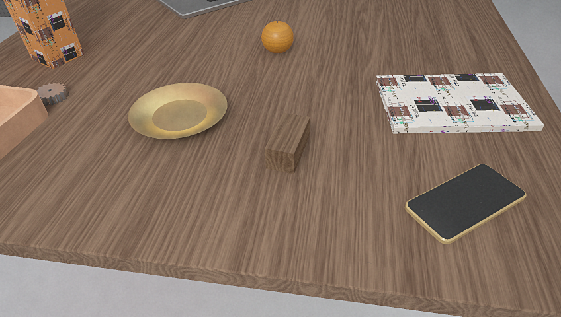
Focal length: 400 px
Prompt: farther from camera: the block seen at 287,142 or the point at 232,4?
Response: The point at 232,4 is the more distant one.

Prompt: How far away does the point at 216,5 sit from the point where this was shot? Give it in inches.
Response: That's 37.7 in.

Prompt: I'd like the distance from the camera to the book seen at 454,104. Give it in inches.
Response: 24.8 in.

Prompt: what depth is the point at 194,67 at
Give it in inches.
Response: Somewhere near 29.9 in.

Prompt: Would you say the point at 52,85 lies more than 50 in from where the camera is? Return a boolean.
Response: false

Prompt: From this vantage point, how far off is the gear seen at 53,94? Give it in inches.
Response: 26.4 in from the camera.

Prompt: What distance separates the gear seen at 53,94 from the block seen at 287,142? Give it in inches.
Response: It comes to 16.7 in.

